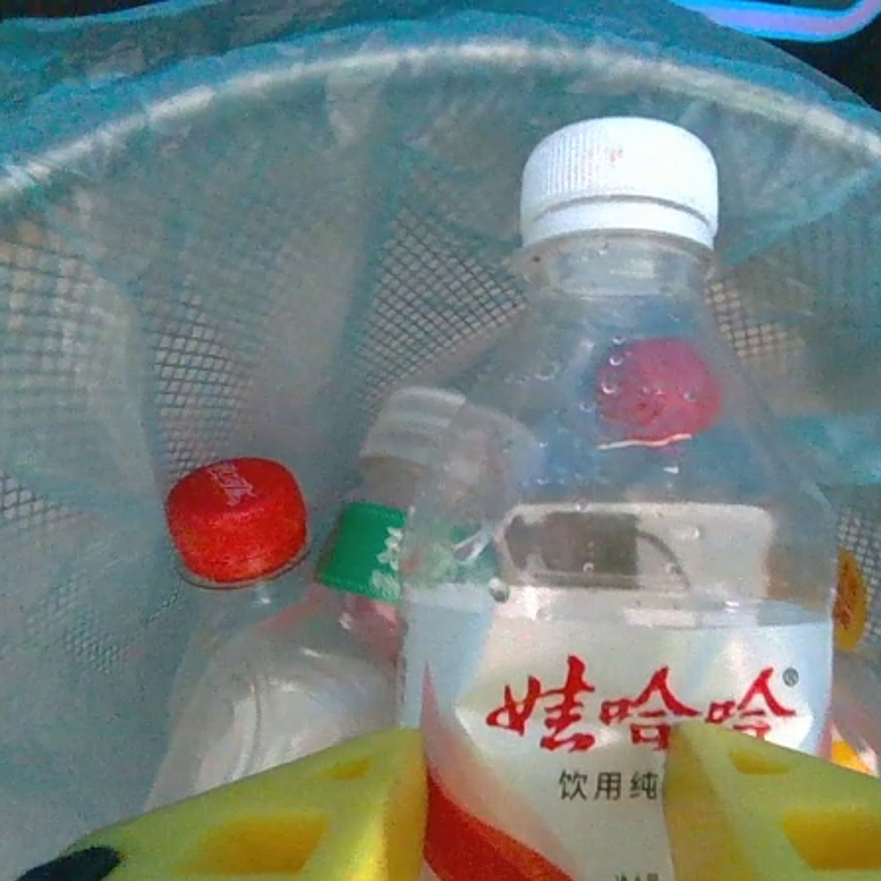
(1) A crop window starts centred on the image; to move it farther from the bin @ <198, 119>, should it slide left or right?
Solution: Right.
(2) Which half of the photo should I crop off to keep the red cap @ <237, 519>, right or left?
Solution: Right.
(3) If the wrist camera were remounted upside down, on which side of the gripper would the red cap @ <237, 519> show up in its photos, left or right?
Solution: Right.
